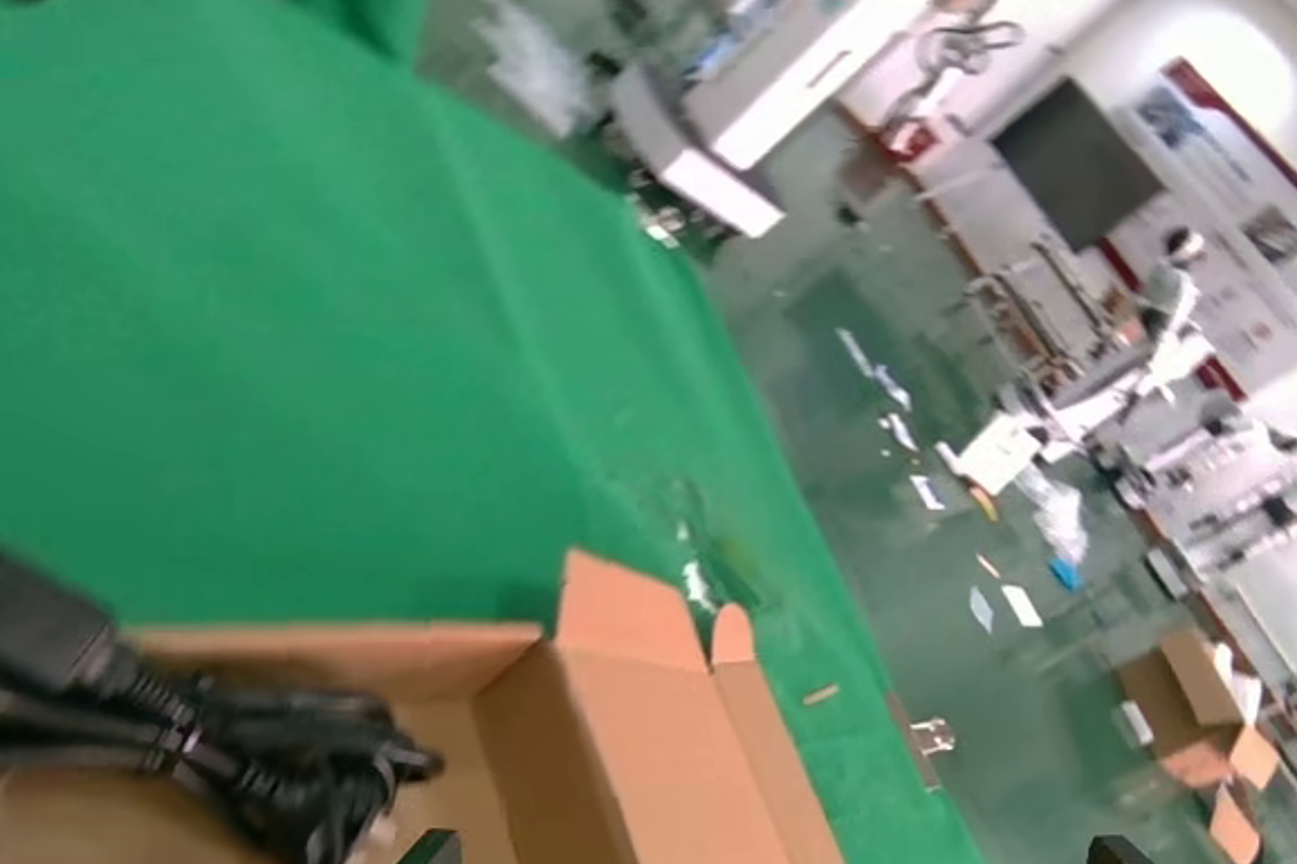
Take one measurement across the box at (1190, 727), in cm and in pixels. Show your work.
True span ≈ 39.0 cm
Edge pixels: (1151, 752), (1234, 699)
Span in pixels = √((1234 - 1151)² + (752 - 699)²) = 98 px
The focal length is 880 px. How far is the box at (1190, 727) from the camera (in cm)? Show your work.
Distance = focal length × true span / span in pixels = 880 × 39.0 / 98 = 350.2 cm
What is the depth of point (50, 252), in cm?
34.0
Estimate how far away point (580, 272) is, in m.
0.674
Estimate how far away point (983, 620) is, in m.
3.262
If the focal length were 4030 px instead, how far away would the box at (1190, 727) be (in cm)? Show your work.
Distance = focal length × true span / span in pixels = 4030 × 39.0 / 98 = 1603.8 cm
